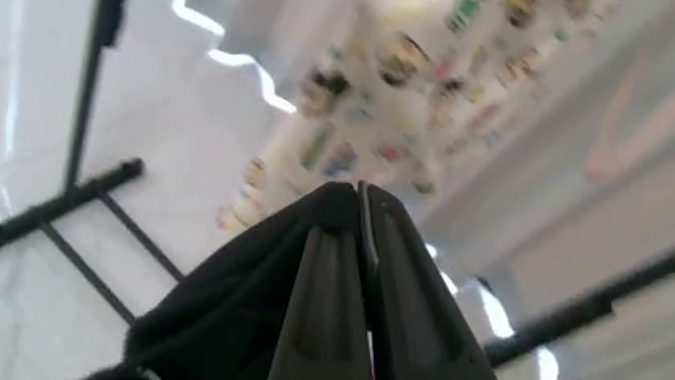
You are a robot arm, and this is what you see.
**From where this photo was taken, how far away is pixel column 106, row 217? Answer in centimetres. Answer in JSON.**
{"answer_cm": 110.1}

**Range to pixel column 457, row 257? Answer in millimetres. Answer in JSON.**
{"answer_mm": 1446}

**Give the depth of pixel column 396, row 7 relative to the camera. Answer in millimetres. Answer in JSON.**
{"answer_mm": 409}

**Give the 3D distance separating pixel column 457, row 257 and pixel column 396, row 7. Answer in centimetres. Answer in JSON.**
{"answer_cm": 112.3}

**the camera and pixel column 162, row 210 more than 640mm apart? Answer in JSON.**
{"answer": true}

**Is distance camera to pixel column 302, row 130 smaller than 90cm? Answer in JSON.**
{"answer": true}

